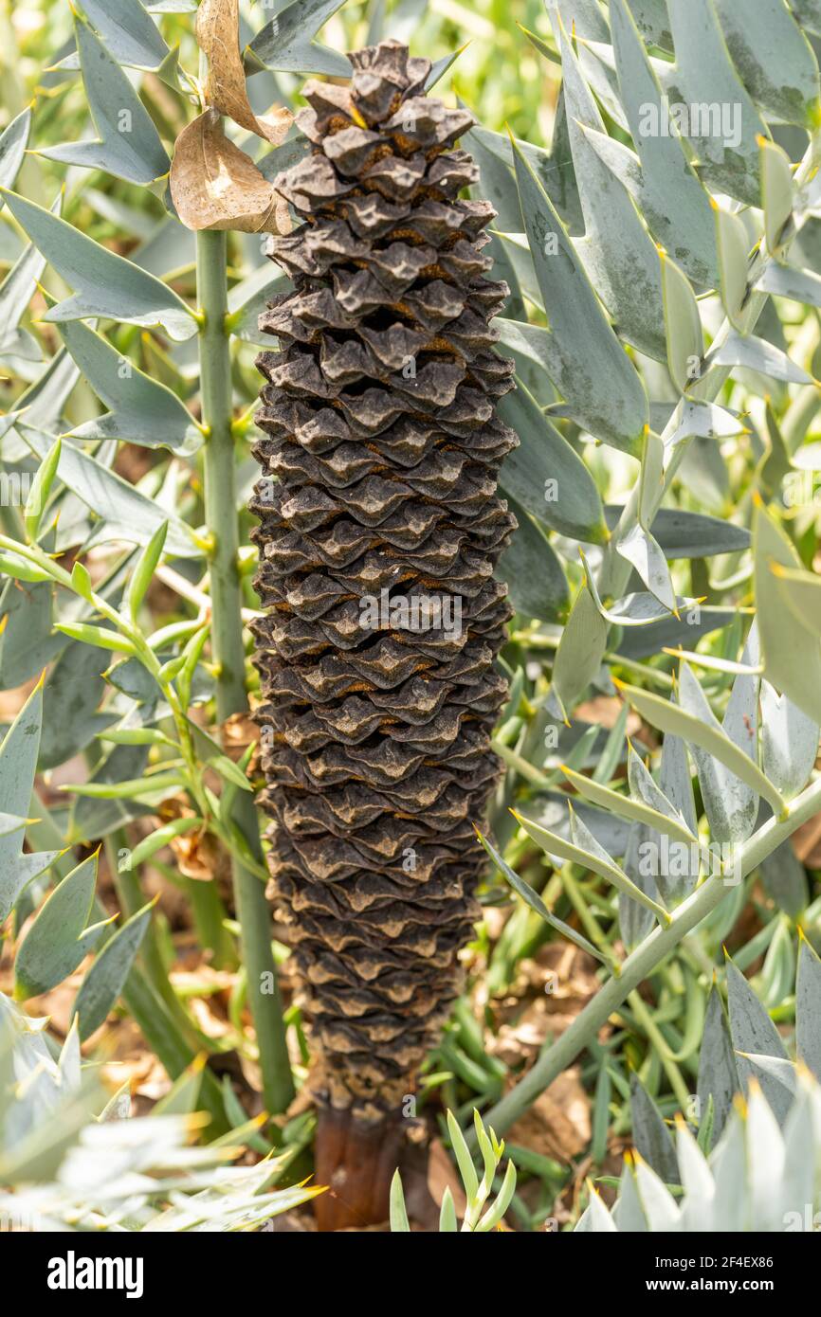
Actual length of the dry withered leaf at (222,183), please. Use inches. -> 1.8
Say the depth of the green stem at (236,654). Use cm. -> 76.9
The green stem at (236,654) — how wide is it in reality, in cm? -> 1.1
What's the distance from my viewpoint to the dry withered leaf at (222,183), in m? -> 0.672
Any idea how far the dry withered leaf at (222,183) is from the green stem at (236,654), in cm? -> 18.9
